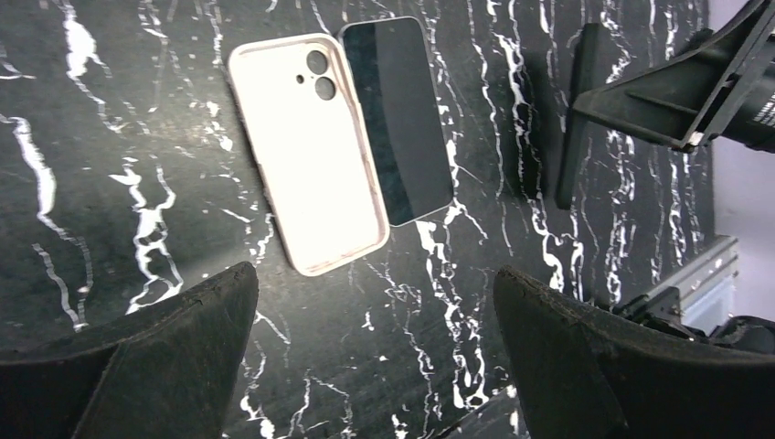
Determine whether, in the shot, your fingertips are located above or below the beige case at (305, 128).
below
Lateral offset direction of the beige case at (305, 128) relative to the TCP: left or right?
left
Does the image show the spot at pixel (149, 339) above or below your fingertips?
below
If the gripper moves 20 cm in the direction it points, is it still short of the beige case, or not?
no
